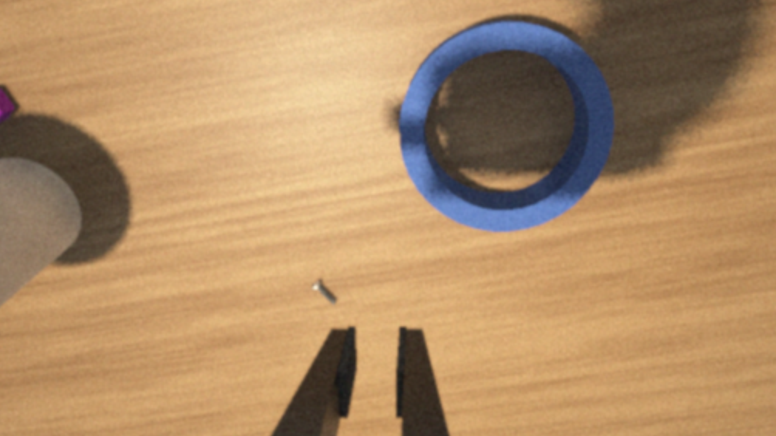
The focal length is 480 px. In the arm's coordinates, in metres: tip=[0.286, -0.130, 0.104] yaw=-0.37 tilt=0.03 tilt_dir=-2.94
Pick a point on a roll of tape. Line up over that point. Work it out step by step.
Roll of tape: pixel (551, 186)
Spot straight below the gripper: (407, 166)
Gap right in the image: about 0.072 m
Gap up in the image: about -0.004 m
Image right, in the arm's axes = (cos(yaw), sin(yaw)) = (cos(-0.37), sin(-0.37)) = (0.932, -0.362)
Image up, in the arm's axes = (-sin(yaw), cos(yaw)) = (0.362, 0.932)
Move = gap right * image right + gap up * image up = 0.072 * (0.932, -0.362) + (-0.004) * (0.362, 0.932) = (0.066, -0.030) m
Goal = tip + move = (0.286, -0.130) + (0.066, -0.030) = (0.352, -0.160) m
Distance to move = sqrt(0.066^2 + (-0.030)^2) = 0.072 m
Lined up to begin with (within 0.02 m)? 0.072 >= 0.02, so no
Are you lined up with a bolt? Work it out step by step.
Bolt: pixel (323, 292)
Spot straight below the gripper: (407, 166)
Gap right in the image: about -0.046 m
Gap up in the image: about -0.075 m
Image right, in the arm's axes = (cos(yaw), sin(yaw)) = (cos(-0.37), sin(-0.37)) = (0.932, -0.362)
Image up, in the arm's axes = (-sin(yaw), cos(yaw)) = (0.362, 0.932)
Move = gap right * image right + gap up * image up = -0.046 * (0.932, -0.362) + (-0.075) * (0.362, 0.932) = (-0.070, -0.053) m
Goal = tip + move = (0.286, -0.130) + (-0.070, -0.053) = (0.216, -0.183) m
Distance to move = sqrt((-0.070)^2 + (-0.053)^2) = 0.088 m
Lined up (within 0.02 m)? 0.088 >= 0.02, so no
